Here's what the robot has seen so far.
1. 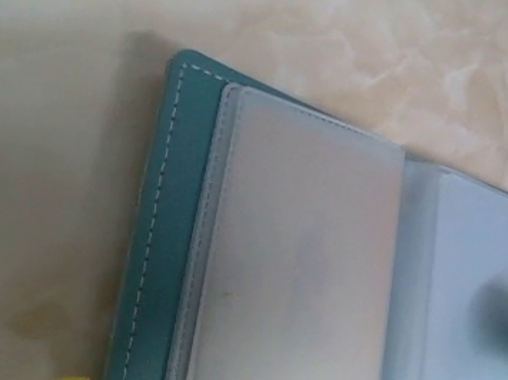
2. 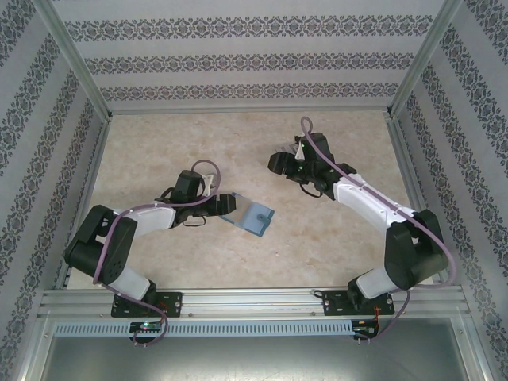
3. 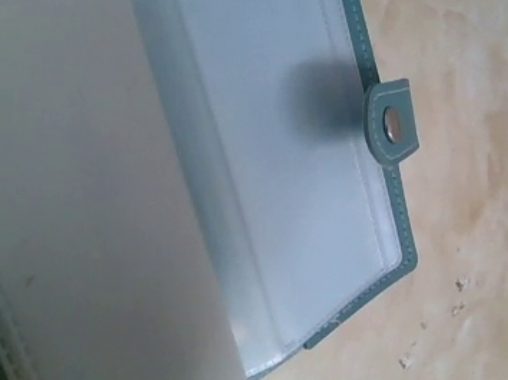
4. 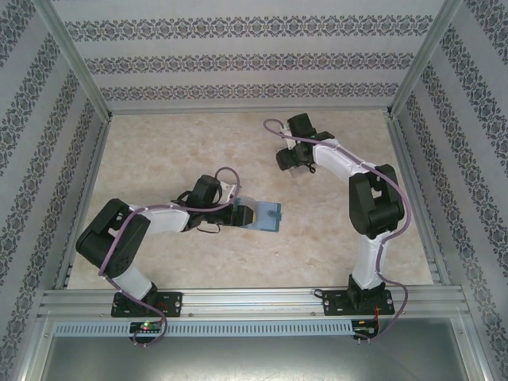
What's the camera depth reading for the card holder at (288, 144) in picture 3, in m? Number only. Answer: 0.145
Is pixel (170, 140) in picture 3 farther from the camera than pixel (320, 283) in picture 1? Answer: no
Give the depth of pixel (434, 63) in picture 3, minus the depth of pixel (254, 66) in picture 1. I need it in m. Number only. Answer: 0.069
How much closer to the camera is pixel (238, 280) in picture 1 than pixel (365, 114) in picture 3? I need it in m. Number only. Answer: 0.023
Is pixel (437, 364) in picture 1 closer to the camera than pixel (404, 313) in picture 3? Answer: yes
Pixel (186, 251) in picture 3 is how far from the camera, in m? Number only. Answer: 0.105
